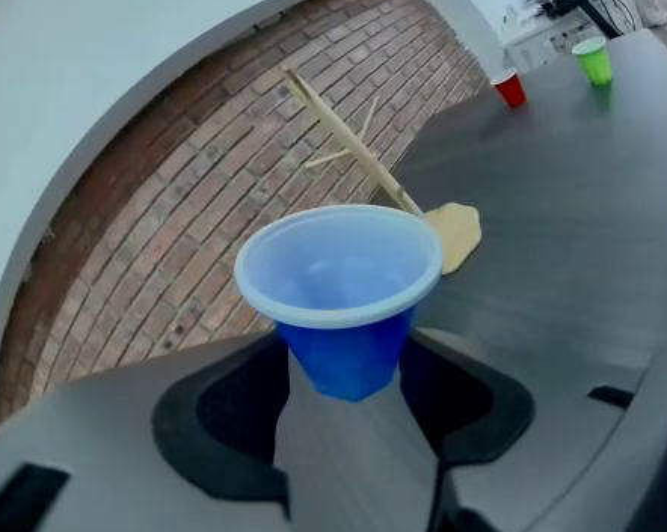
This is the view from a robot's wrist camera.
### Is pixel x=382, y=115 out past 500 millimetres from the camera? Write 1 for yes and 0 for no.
1

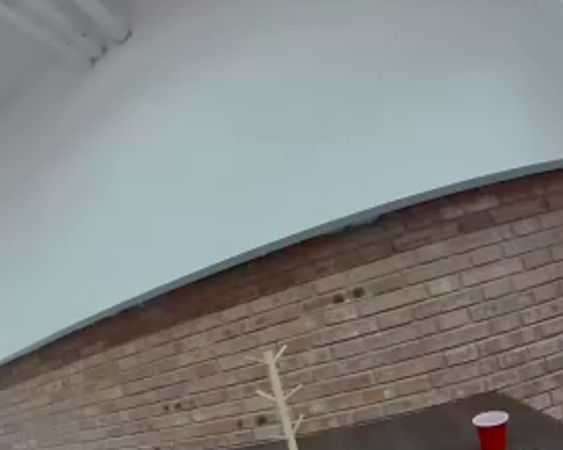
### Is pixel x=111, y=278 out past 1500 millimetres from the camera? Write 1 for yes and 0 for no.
0

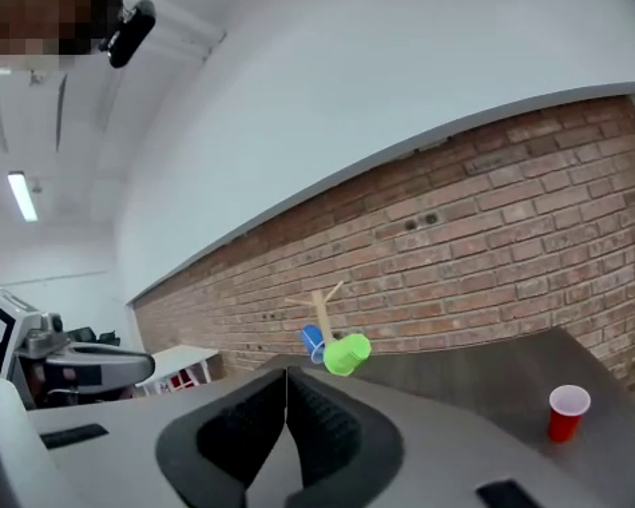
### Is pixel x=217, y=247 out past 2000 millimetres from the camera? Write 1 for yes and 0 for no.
0

